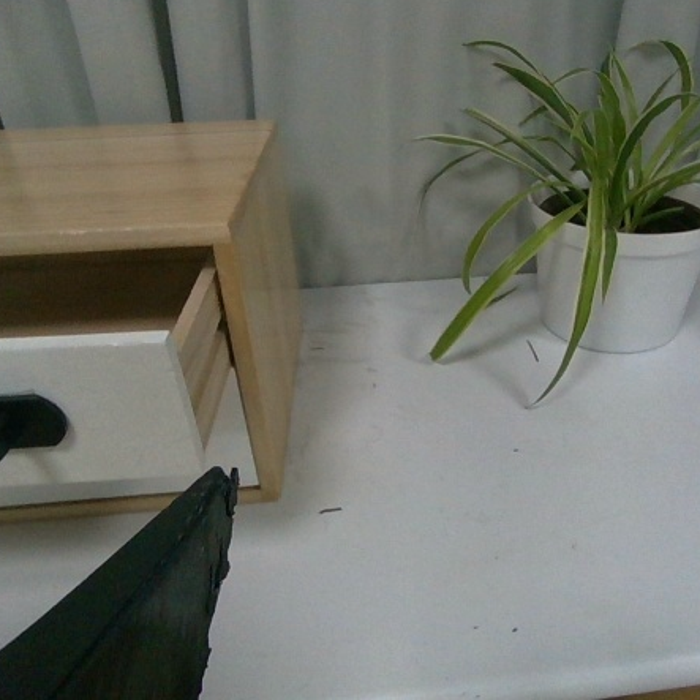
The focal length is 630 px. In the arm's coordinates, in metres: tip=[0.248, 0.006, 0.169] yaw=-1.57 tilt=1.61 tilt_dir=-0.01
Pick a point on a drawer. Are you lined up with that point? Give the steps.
Drawer: at (65, 400)
Spot straight below the gripper: below the picture
Error right in the picture ≈ -0.153 m
Error up in the picture ≈ 0.139 m
Picture right, in the arm's axes = (cos(yaw), sin(yaw)) = (cos(-1.57), sin(-1.57)) = (0.001, -1.000)
Picture up, in the arm's axes = (-sin(yaw), cos(yaw)) = (1.000, 0.001)
Move = error right * picture right + error up * picture up = -0.153 * (0.001, -1.000) + 0.139 * (1.000, 0.001) = (0.139, 0.153) m
New position = tip + move = (0.248, 0.006) + (0.139, 0.153) = (0.387, 0.159) m
Length of the move = sqrt(0.139^2 + 0.153^2) = 0.207 m
Lined up (within 0.02 m)? 0.207 >= 0.02, so no
